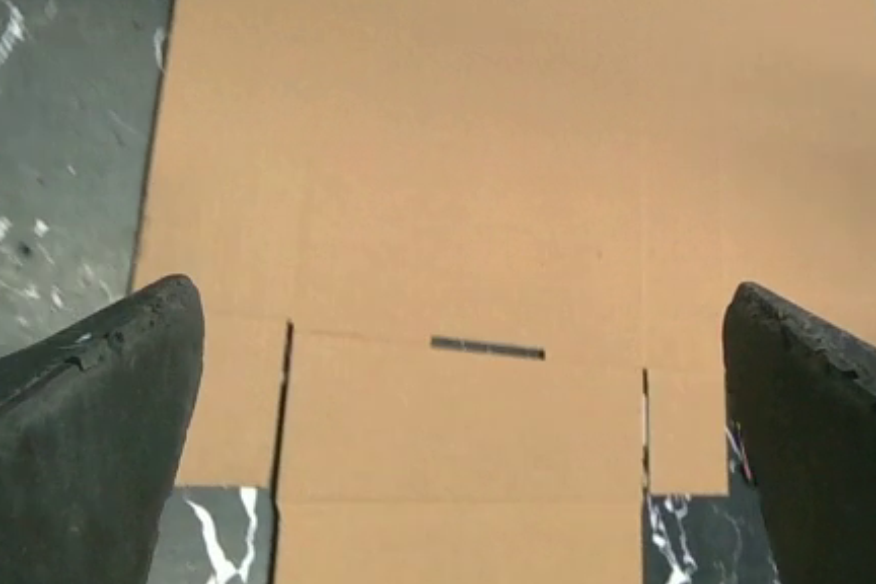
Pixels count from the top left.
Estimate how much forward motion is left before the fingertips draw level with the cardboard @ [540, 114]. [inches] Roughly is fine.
It's 8 inches.
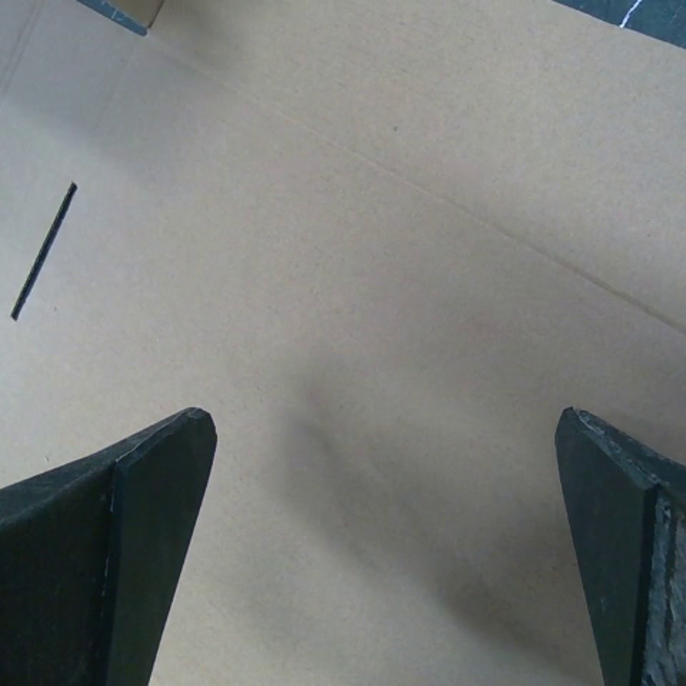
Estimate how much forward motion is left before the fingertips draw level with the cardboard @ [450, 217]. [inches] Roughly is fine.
It's 2 inches.
